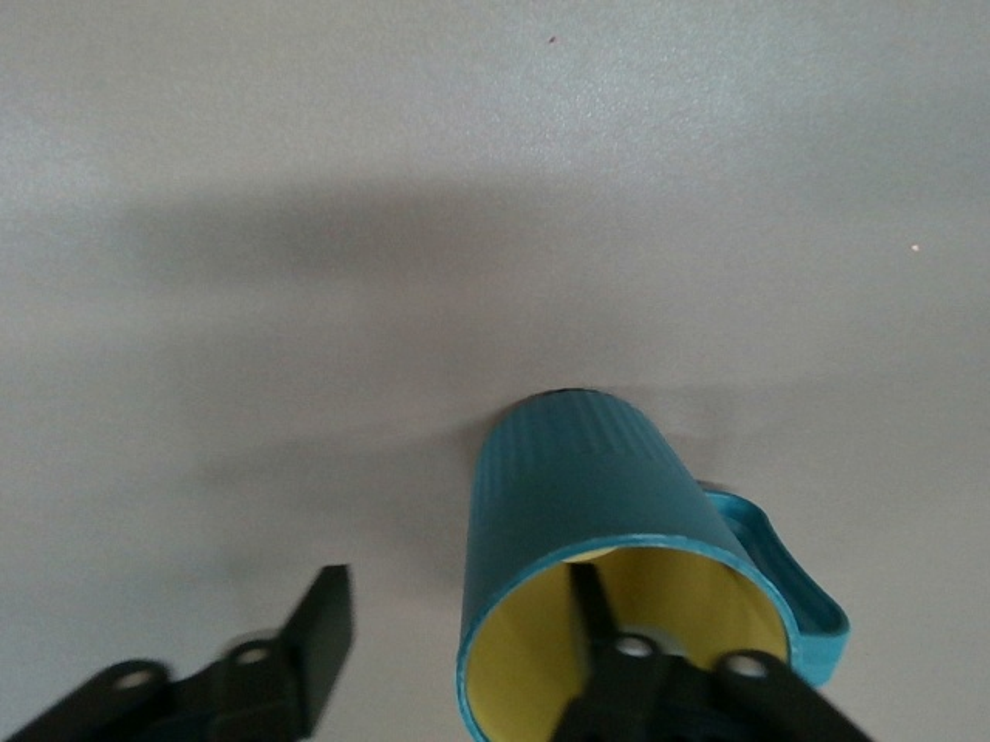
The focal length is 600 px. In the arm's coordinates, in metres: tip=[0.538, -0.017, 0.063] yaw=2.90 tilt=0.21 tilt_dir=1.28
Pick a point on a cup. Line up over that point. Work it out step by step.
Cup: at (580, 464)
Spot straight below the gripper: (459, 591)
Gap right in the image ≈ 0.032 m
Gap up in the image ≈ 0.036 m
Image right, in the arm's axes = (cos(yaw), sin(yaw)) = (cos(2.90), sin(2.90)) = (-0.971, 0.239)
Image up, in the arm's axes = (-sin(yaw), cos(yaw)) = (-0.239, -0.971)
Move = gap right × image right + gap up × image up = 0.032 × (-0.971, 0.239) + 0.036 × (-0.239, -0.971) = (-0.040, -0.027) m
Target = tip + move = (0.538, -0.017) + (-0.040, -0.027) = (0.498, -0.044) m
Length of the move = √((-0.040)² + (-0.027)²) = 0.048 m
Lined up to begin with (within 0.02 m)? 0.048 ≥ 0.02, so no
